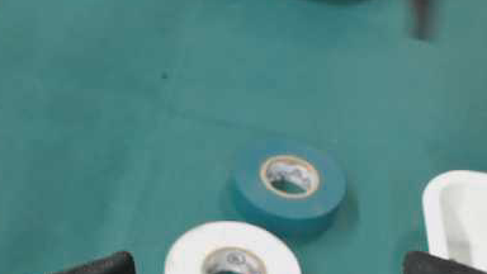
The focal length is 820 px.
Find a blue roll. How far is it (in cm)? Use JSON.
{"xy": [288, 183], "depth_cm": 51.5}
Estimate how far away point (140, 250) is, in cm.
46.7
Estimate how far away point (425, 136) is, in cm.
57.8
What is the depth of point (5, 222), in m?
0.46
